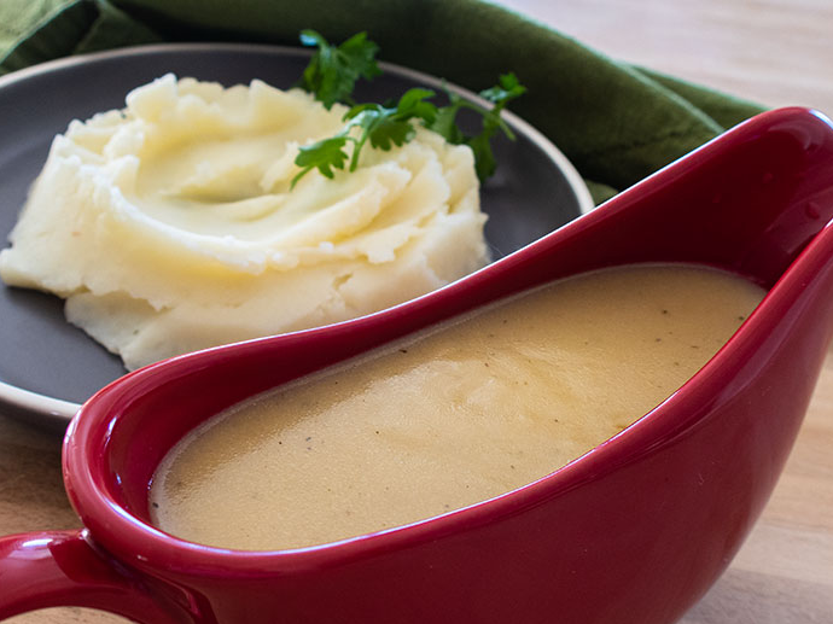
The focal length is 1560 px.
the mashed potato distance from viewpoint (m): 0.425
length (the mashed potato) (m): 0.124
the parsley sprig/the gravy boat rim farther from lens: parsley sprig
